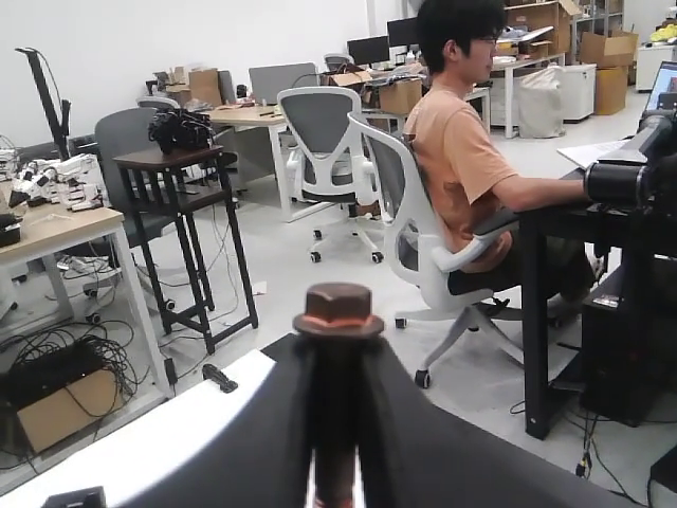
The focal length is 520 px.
Prompt: Which side, left or right, should the arm veer to avoid clipping the box at <611, 79>?
Response: left

Prompt: If this picture were projected onto a translucent screen, which side would the box at <611, 79> be on for someone watching from behind it: right or left?
Response: left

